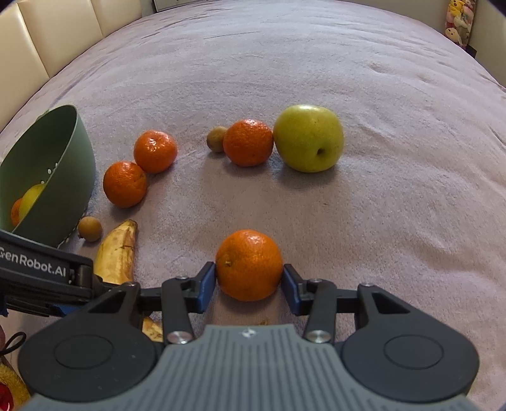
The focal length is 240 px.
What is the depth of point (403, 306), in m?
0.067
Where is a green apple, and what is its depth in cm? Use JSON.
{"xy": [308, 142], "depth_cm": 18.0}
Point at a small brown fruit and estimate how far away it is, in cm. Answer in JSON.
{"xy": [90, 229], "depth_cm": 19.2}
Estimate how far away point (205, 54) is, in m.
0.417
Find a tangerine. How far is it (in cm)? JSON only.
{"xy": [249, 264], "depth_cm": 12.5}
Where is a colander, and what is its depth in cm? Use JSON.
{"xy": [63, 176], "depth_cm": 16.2}
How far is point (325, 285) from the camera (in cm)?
9.3
